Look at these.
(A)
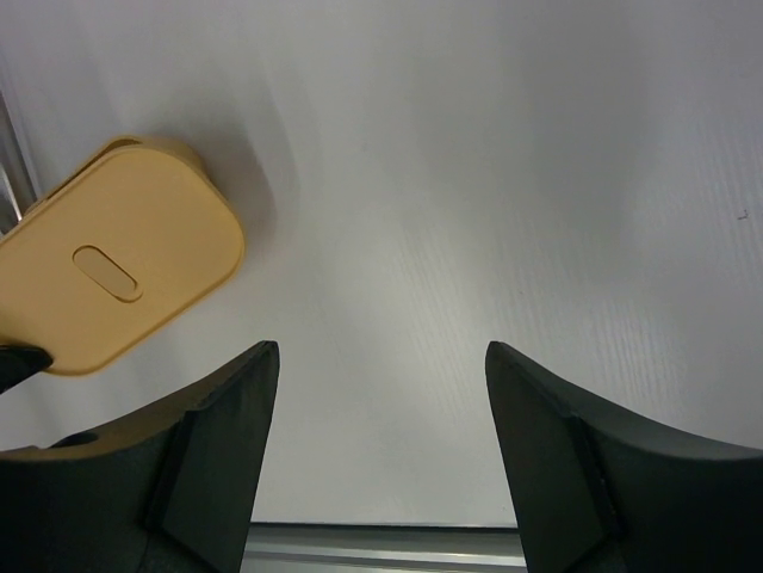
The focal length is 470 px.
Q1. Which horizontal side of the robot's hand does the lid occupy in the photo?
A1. left

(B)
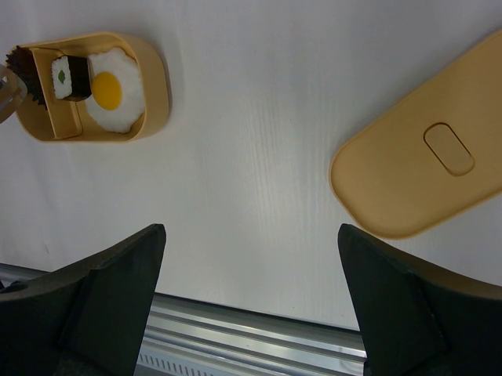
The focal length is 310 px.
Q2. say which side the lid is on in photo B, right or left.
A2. right

